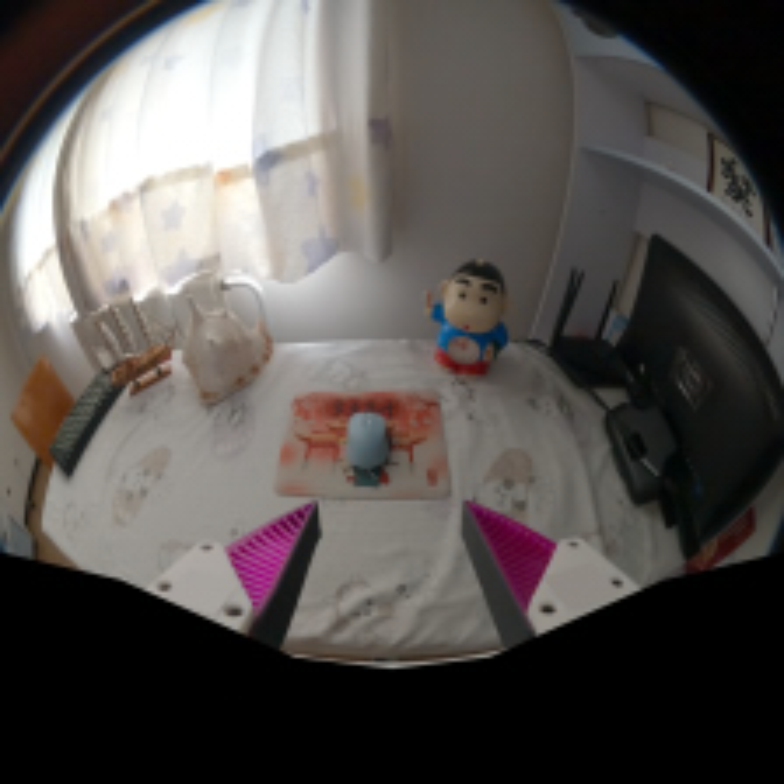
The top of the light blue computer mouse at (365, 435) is 4 centimeters above the work surface.
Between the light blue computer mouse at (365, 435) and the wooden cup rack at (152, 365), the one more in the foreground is the light blue computer mouse.
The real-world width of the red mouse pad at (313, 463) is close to 26 centimeters.
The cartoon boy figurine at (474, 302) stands 21 centimeters high.
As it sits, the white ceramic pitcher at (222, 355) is 14 centimeters tall.
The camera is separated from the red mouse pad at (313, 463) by 46 centimeters.
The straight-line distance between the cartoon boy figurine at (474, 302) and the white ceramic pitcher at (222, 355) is 45 centimeters.
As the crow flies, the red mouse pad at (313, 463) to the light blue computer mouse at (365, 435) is 10 centimeters.
